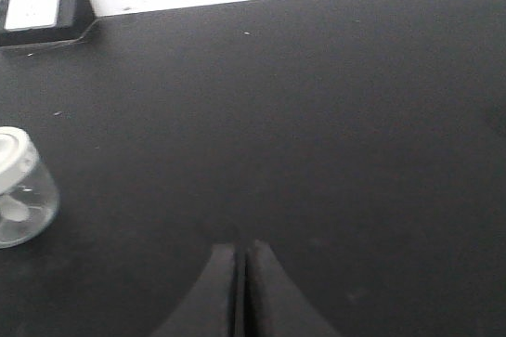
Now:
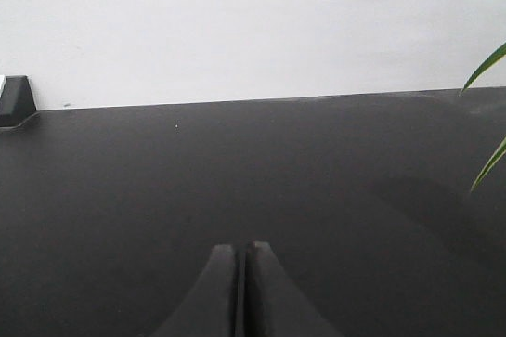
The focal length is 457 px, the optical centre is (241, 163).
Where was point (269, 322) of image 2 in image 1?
on the gripper
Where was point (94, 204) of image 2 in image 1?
[167, 140]
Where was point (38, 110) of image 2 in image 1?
[98, 16]
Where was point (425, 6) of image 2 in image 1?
out of view
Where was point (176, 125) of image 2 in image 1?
[246, 32]
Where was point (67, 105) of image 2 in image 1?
[127, 9]
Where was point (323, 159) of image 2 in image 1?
[422, 74]
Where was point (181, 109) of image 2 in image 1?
[250, 8]
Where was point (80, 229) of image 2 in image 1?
[156, 172]
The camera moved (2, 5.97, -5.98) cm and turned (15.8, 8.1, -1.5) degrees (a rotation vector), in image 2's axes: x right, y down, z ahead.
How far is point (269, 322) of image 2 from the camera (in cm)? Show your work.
In image 1: it moves with the camera, so can't triangulate
Estimated depth ~ 8.2 cm
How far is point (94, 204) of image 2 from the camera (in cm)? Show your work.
In image 1: (167, 140)
Lens distortion: small
With the camera's turn undone = (167, 140) rotated by (-15.8, -8.1, 1.5) degrees = (95, 266)
Parallax in y = 266 - 204 = 62 px
Pixels from centre = 266 - 163 = 103 px
Depth = (focal length * move down - pixels from centre * move ahead) / parallax = (457 * 5.97 - 103 * (-5.98)) / 62 = (2728.29 - (-615.94)) / 62 = 3344.23 / 62 = 53.9 cm
